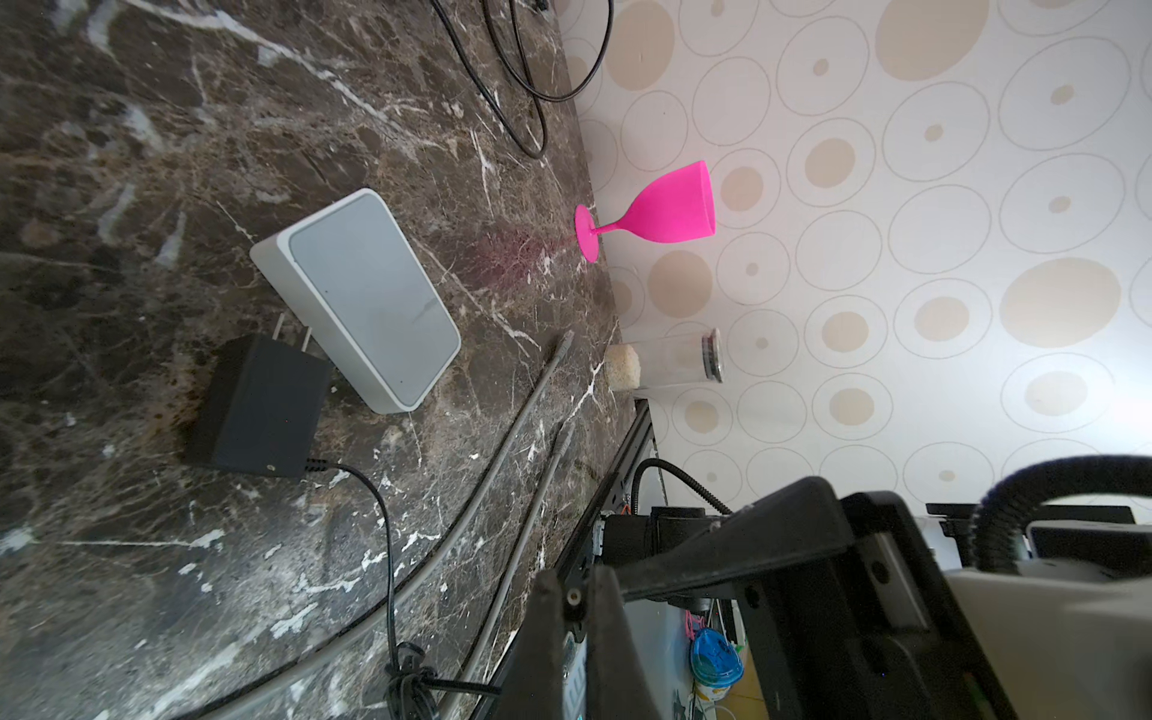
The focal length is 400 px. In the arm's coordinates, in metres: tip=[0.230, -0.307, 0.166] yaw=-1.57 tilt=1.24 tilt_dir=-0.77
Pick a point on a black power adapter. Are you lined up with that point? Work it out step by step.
Black power adapter: pixel (254, 431)
Spot straight below the gripper: (208, 553)
Offset right in the image: about -0.005 m, after correcting for the viewing angle (in raw pixels, the point is right of the landing spot)
Offset up in the image: about 0.043 m
Image right, in the arm's axes = (cos(yaw), sin(yaw)) = (cos(-1.57), sin(-1.57)) = (0.001, -1.000)
Image up, in the arm's axes = (-sin(yaw), cos(yaw)) = (1.000, 0.001)
Move = offset right * image right + offset up * image up = -0.005 * (0.001, -1.000) + 0.043 * (1.000, 0.001) = (0.043, 0.005) m
Target = tip + move = (0.230, -0.307) + (0.043, 0.005) = (0.273, -0.302) m
Distance to move = sqrt(0.043^2 + 0.005^2) = 0.043 m
Lined up (within 0.02 m)? 0.043 >= 0.02, so no
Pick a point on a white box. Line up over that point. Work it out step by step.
White box: pixel (342, 268)
Spot straight below the gripper: (208, 553)
Offset right in the image: about 0.020 m
Offset up in the image: about 0.121 m
Image right, in the arm's axes = (cos(yaw), sin(yaw)) = (cos(-1.57), sin(-1.57)) = (0.001, -1.000)
Image up, in the arm's axes = (-sin(yaw), cos(yaw)) = (1.000, 0.001)
Move = offset right * image right + offset up * image up = 0.020 * (0.001, -1.000) + 0.121 * (1.000, 0.001) = (0.121, -0.020) m
Target = tip + move = (0.230, -0.307) + (0.121, -0.020) = (0.351, -0.327) m
Distance to move = sqrt(0.121^2 + (-0.020)^2) = 0.123 m
Lined up before moving (within 0.02 m)? 0.123 >= 0.02, so no
